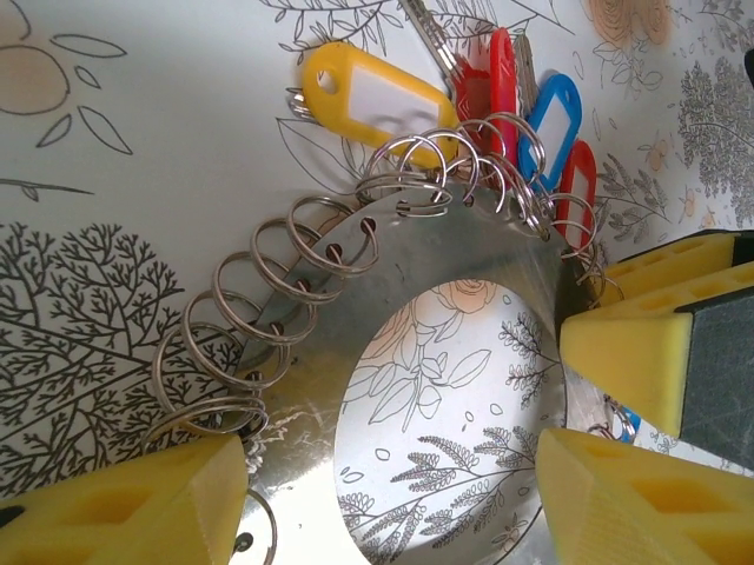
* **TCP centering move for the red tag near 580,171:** Right by 7cm, up by 3cm
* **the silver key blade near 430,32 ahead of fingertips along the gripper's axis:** 8cm
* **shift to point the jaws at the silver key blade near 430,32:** Right by 1cm, up by 8cm
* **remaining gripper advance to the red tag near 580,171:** 11cm
